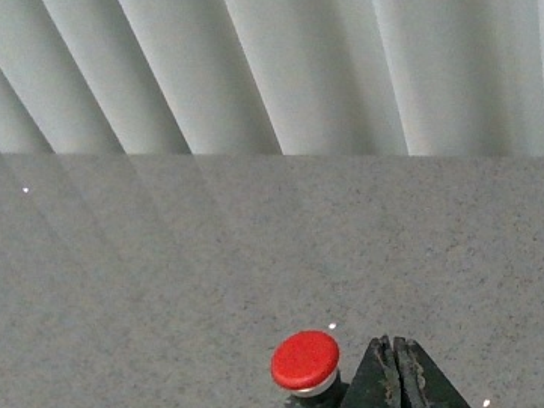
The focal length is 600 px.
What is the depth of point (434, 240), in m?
0.484
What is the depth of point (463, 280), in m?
0.438
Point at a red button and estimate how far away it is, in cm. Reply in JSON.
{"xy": [308, 357], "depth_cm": 31.6}
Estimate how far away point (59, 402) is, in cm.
45.9
